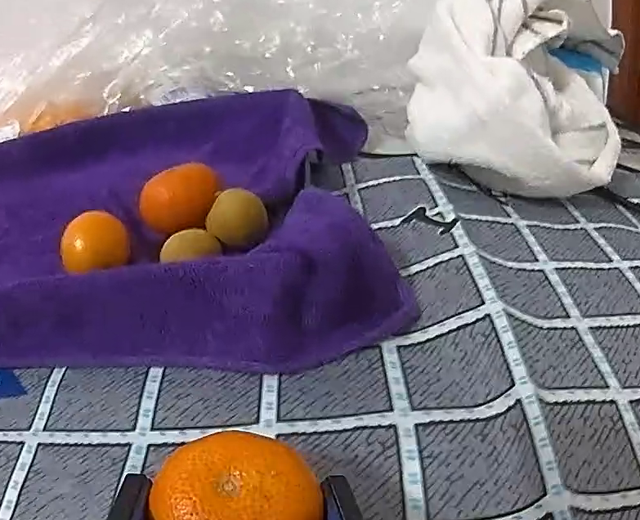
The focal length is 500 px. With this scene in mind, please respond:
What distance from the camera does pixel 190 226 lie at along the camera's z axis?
228 millimetres

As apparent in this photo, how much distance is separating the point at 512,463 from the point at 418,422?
0.105ft

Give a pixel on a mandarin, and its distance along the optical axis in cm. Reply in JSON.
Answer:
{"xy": [235, 514], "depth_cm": 8.9}

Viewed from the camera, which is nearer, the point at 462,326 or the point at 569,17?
the point at 462,326

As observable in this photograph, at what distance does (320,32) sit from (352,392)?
33.4 cm

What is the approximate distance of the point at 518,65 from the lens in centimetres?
24.2

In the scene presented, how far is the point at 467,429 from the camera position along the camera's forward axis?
0.461ft

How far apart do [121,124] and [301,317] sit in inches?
9.36

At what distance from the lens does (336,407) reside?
0.154 m

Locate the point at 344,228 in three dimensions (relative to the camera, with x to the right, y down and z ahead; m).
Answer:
(0.009, -0.011, 0.177)

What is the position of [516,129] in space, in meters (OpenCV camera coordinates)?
(0.101, -0.069, 0.239)

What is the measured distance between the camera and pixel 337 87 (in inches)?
15.57

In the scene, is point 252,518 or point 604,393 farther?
point 604,393

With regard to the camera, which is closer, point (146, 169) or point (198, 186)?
point (198, 186)

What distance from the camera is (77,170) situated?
32.8cm

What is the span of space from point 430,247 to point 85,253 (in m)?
0.148

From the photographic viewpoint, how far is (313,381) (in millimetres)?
165

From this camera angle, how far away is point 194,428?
0.150m
